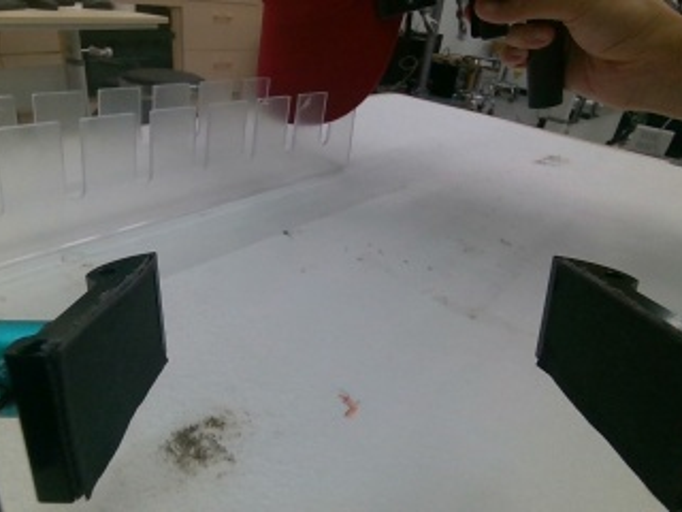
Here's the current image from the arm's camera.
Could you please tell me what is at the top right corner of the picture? It is a person's hand holding a black handle.
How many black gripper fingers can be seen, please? There are two black gripper fingers.
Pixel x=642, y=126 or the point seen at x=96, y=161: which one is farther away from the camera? Comparing pixel x=642, y=126 with the point seen at x=96, y=161, the object at greater depth is pixel x=642, y=126.
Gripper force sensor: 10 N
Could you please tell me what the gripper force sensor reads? The gripper force sensor reads 10 N.
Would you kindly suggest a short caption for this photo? Robot gripper above a smudged white table
